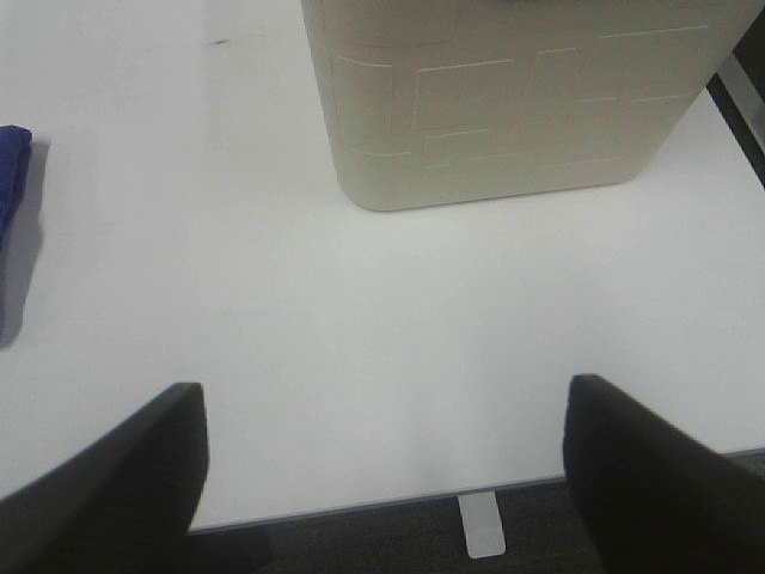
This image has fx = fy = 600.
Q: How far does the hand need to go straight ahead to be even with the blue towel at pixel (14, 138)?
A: Approximately 29.6 centimeters
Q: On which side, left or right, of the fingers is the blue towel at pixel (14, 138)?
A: Left
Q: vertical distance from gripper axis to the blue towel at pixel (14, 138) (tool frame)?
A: Up by 1.1 centimeters
